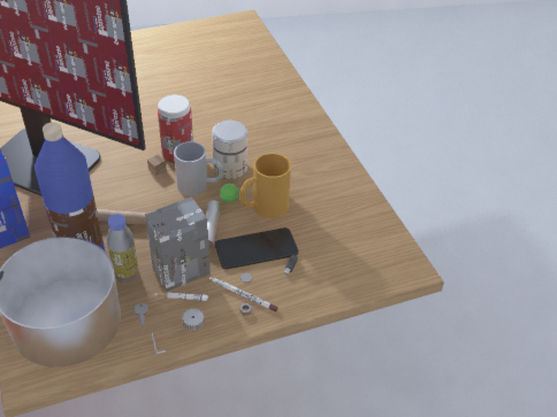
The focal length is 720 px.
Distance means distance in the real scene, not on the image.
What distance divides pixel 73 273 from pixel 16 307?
11.6cm

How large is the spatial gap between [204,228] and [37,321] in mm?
343

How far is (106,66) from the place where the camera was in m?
1.270

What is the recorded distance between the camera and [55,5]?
122.7 cm

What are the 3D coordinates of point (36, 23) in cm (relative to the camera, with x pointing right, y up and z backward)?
(-43.6, 33.3, -127.7)

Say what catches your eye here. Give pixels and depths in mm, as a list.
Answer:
- jar [174, 124]: 1498 mm
- phone [256, 248]: 1399 mm
- monitor [16, 35]: 1320 mm
- mug [193, 171]: 1464 mm

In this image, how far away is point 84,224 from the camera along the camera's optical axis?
1.281 metres

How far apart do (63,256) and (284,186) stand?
0.443 meters

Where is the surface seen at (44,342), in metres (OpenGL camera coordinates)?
(-0.381, -0.219, -1.149)

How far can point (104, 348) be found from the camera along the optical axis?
1.231 metres

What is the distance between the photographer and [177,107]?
149.5 centimetres

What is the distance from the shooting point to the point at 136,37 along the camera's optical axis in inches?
76.43

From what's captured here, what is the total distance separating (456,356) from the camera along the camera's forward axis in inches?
91.33

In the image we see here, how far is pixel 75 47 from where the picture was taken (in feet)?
4.180

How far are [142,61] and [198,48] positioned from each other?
0.156m
